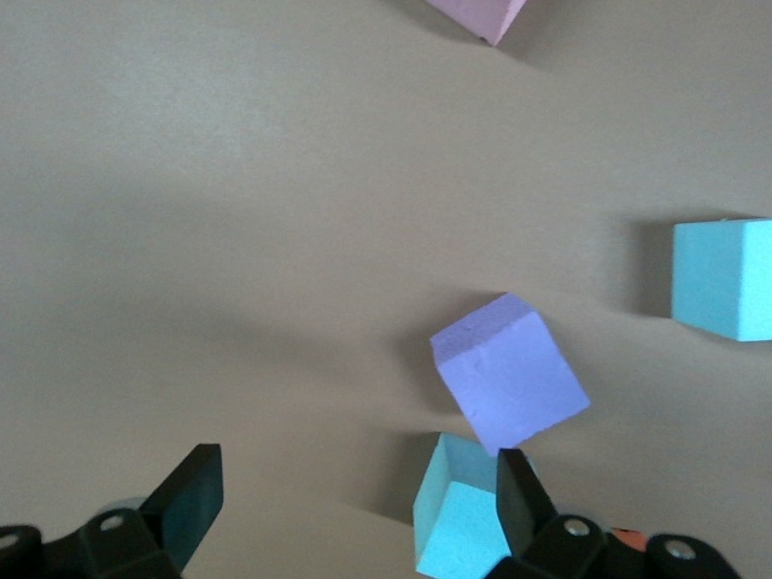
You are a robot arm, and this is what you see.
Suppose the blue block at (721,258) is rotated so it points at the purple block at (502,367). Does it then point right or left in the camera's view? left
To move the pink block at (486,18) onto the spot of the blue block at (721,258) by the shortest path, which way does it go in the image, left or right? right
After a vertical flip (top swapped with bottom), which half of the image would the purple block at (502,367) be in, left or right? right
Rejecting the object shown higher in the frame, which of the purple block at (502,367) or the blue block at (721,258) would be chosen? the purple block
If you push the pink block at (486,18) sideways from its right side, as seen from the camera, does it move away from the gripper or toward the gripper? toward the gripper
